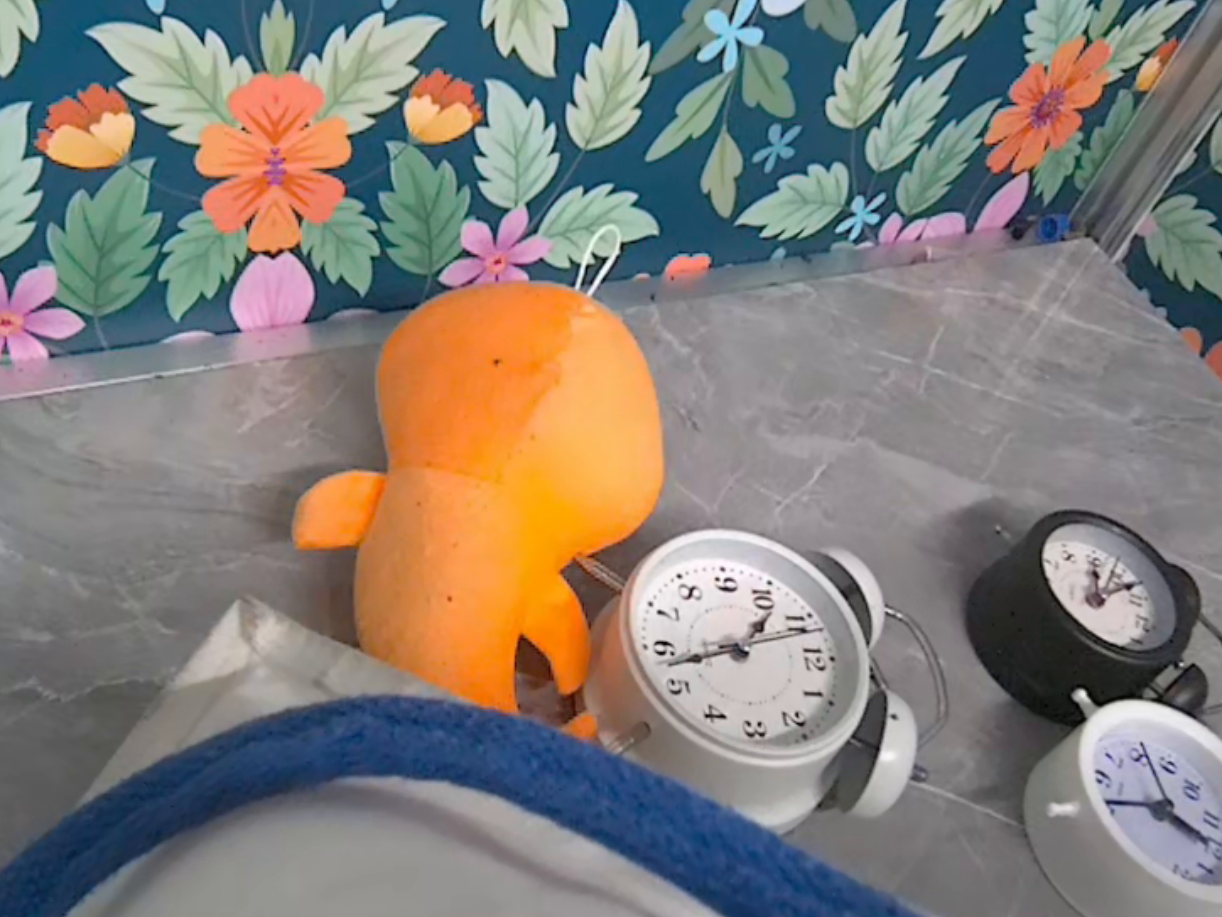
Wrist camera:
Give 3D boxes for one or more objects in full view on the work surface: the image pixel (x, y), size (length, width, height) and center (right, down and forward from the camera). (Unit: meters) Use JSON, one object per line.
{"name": "orange plush toy", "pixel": [520, 423], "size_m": [0.149, 0.122, 0.096], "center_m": [-0.054, 0.026, 0.451]}

